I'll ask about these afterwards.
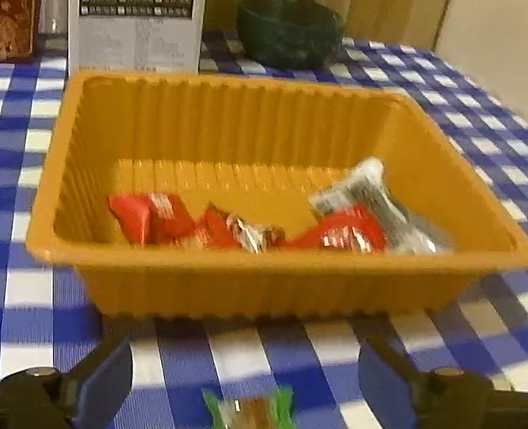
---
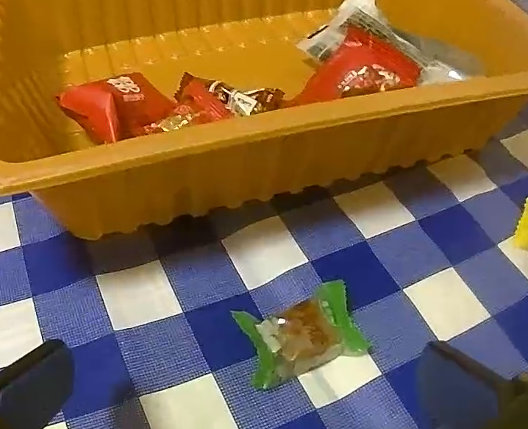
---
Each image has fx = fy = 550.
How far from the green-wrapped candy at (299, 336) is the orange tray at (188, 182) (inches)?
From the orange tray at (188, 182) to the green-wrapped candy at (299, 336) it is 2.8 inches.
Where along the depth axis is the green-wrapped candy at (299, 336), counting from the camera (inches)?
The distance between the lens and the green-wrapped candy at (299, 336) is 7.3 inches.
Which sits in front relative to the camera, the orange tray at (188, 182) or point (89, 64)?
Between the orange tray at (188, 182) and point (89, 64), the one closer to the camera is the orange tray at (188, 182).
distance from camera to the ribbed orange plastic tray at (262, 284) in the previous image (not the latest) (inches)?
The estimated depth of the ribbed orange plastic tray at (262, 284) in the previous image (not the latest) from the camera is 10.7 inches.
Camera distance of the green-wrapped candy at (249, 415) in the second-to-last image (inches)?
From the lens, the green-wrapped candy at (249, 415) in the second-to-last image is about 9.3 inches away.
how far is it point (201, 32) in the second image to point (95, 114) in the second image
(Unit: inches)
Straight-line distance, point (201, 32) in the second image to point (95, 114) in the second image: 5.2 inches.
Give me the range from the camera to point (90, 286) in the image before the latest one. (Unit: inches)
The camera is separated from point (90, 286) in the image before the latest one by 10.1 inches.
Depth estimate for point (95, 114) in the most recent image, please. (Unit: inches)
The distance between the camera and point (95, 114) in the most recent image comes out to 9.3 inches.
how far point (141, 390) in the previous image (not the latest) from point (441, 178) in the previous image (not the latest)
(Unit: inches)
The segment joining point (141, 390) in the previous image (not the latest) and point (441, 178) in the previous image (not the latest) has a length of 9.6 inches.
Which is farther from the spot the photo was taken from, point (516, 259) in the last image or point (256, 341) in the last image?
Of point (516, 259) in the last image and point (256, 341) in the last image, the one with the larger depth is point (516, 259) in the last image.
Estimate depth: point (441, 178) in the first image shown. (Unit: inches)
Point (441, 178) in the first image shown lies at roughly 14.6 inches from the camera.
